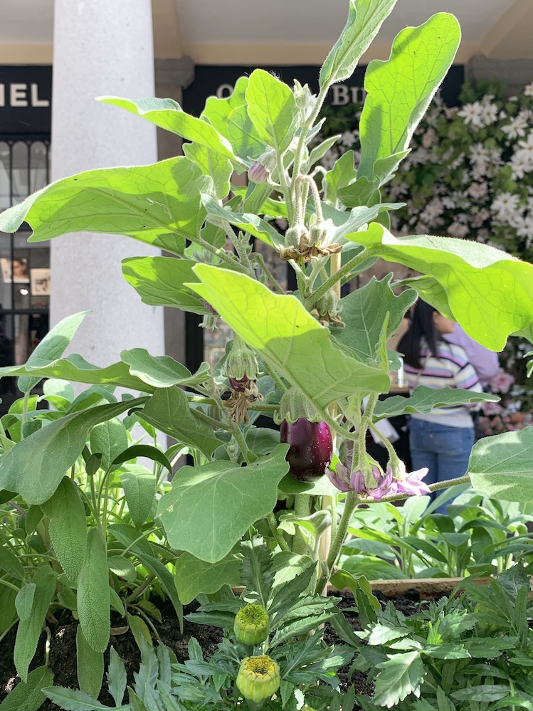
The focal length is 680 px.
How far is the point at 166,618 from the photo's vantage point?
0.85 metres

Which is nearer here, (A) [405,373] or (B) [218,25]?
(A) [405,373]

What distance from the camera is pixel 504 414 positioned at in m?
4.44

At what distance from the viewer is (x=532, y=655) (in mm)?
550

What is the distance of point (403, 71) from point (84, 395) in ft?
1.49

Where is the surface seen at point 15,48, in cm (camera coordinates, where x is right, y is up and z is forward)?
(-176, 215, 468)

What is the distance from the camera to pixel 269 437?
0.72 meters

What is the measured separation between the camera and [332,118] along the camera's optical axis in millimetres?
4679

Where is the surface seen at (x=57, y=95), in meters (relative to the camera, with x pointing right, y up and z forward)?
(-0.72, 0.90, 2.30)

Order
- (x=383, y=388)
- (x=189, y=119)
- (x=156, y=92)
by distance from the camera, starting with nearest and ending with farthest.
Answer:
(x=383, y=388) → (x=189, y=119) → (x=156, y=92)

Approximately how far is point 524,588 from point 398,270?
14.2 ft

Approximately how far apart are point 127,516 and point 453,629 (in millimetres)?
567

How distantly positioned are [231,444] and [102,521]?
27cm

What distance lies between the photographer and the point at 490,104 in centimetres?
458

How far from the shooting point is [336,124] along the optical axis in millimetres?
4597

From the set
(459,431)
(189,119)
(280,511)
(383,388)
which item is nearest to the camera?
(383,388)

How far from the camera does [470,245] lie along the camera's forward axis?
0.45 meters

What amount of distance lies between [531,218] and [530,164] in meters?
0.36

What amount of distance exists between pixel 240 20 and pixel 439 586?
4.32m

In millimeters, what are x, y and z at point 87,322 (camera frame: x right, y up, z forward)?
(-573, 107, 2138)

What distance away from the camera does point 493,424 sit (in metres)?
4.41

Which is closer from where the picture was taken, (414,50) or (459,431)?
(414,50)

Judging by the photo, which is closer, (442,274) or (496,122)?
(442,274)
